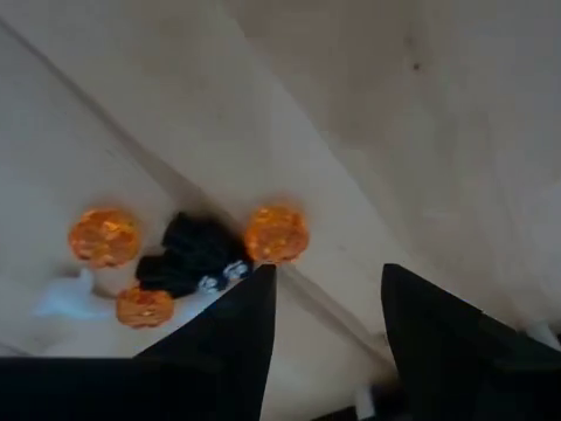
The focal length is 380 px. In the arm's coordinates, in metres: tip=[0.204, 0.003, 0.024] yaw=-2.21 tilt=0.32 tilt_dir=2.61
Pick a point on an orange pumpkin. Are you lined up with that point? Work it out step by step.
Orange pumpkin: at (275, 234)
Spot straight below the gripper: (322, 207)
Offset right in the image ≈ -0.016 m
Offset up in the image ≈ -0.007 m
Image right, in the arm's axes = (cos(yaw), sin(yaw)) = (cos(-2.21), sin(-2.21)) = (-0.597, -0.803)
Image up, in the arm's axes = (-sin(yaw), cos(yaw)) = (0.803, -0.597)
Move = offset right × image right + offset up × image up = -0.016 × (-0.597, -0.803) + (-0.007) × (0.803, -0.597) = (0.004, 0.017) m
New position = tip + move = (0.204, 0.003) + (0.004, 0.017) = (0.208, 0.020) m
Distance to move = √(0.004² + 0.017²) = 0.017 m
Lined up (within 0.02 m)? 0.017 < 0.02, so yes
